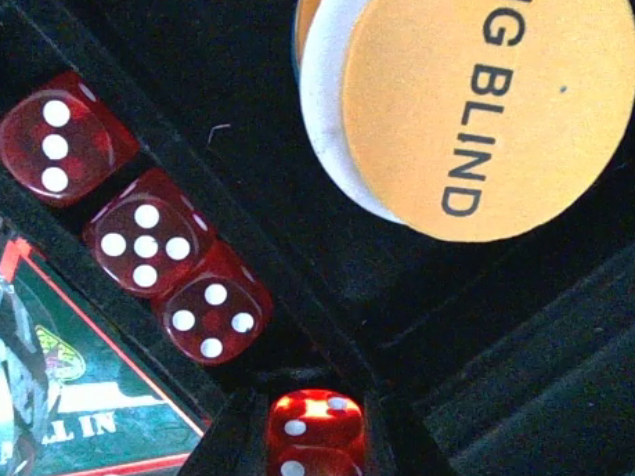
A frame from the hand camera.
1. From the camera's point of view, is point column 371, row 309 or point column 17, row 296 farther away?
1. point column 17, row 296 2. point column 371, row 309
2
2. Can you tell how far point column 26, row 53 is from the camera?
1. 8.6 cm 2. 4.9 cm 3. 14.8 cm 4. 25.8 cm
1
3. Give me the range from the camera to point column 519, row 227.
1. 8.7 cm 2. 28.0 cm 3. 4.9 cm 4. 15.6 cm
1
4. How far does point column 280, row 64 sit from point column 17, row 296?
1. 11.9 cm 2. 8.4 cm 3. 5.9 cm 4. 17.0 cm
3
